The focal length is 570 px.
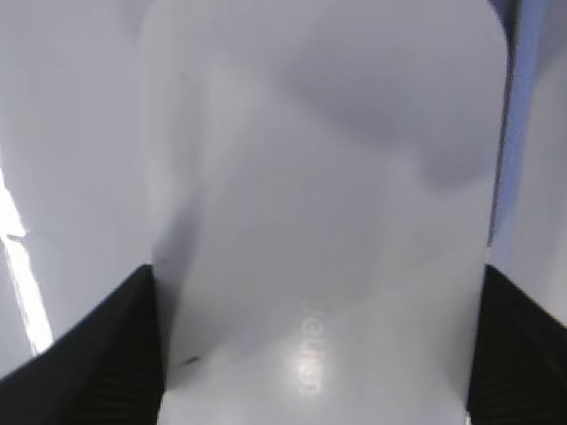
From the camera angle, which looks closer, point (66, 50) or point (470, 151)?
point (470, 151)

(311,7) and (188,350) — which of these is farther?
(188,350)

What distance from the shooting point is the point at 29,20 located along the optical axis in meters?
0.123

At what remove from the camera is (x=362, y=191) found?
97mm

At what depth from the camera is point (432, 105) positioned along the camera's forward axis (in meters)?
0.091

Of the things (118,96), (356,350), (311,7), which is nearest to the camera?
(311,7)

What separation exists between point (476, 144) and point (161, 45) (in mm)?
53

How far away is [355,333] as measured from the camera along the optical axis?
107mm

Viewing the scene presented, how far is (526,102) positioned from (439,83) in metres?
0.051

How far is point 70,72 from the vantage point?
127 mm

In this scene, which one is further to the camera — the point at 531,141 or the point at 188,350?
the point at 531,141

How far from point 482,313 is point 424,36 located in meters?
0.049

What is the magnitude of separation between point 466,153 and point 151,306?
6.1cm

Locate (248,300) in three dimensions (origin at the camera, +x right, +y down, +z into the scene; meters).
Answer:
(-0.006, 0.016, 0.106)

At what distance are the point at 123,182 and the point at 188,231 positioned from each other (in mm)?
44

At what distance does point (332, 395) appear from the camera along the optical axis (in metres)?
0.112

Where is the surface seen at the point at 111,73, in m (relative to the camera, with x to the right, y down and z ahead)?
(-0.037, -0.030, 0.127)

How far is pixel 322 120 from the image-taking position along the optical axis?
3.66 inches

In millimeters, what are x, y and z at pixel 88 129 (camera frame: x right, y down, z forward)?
(-44, -19, 133)

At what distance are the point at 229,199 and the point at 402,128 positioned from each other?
0.104 feet

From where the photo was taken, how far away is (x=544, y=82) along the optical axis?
0.419 feet

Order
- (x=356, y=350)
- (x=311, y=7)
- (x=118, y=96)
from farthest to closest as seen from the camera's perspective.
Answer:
(x=118, y=96) → (x=356, y=350) → (x=311, y=7)

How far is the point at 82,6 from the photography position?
0.120 meters
